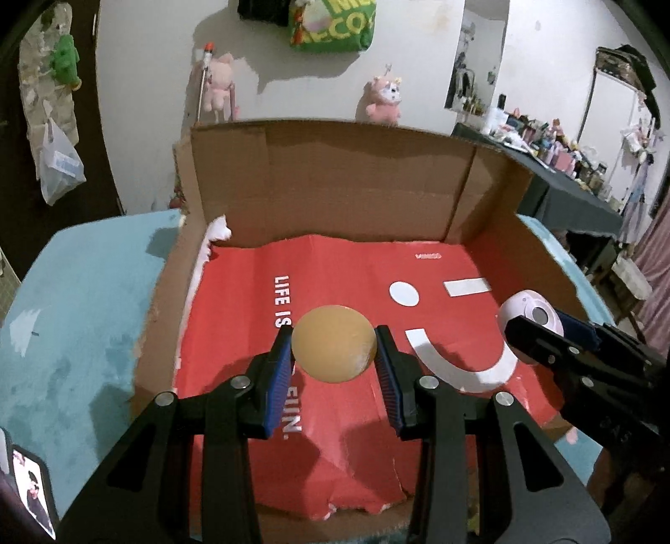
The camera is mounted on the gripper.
### Give three numbers, x, y, z, in centimeters: the position of the tan ball relative to the camera, with axes x right, y down, z forward.
(0.1, 3.0, 10.4)

